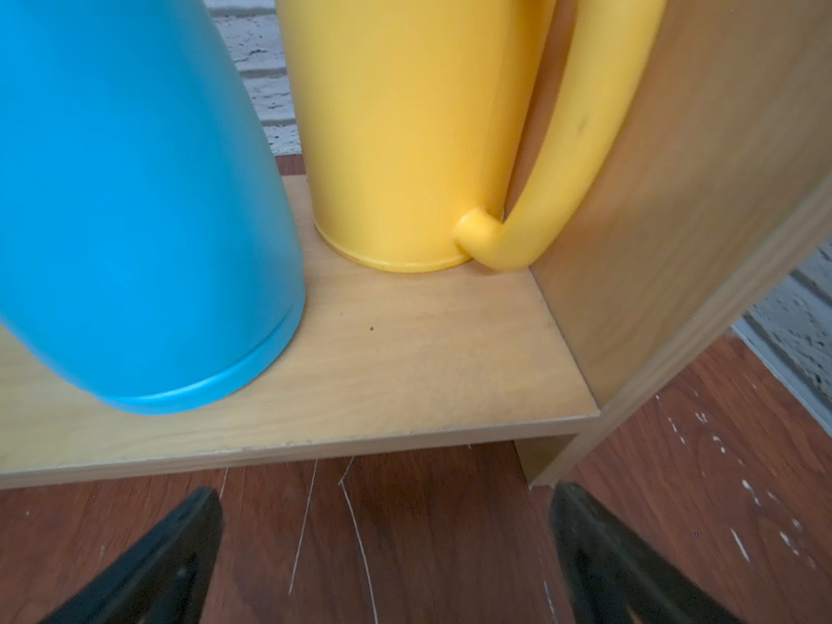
claw tip to the light-blue spray bottle seen at (124, 216) distance = 9.2 centimeters
the yellow watering can seen at (404, 135) vertical misalignment, end effector frame = 8.3 centimeters up
sideways offset of the yellow watering can seen at (404, 135) from fingertips = 0.4 centimeters right
forward distance from the jaw tips along the tool axis to the yellow watering can seen at (404, 135) = 6.3 centimeters
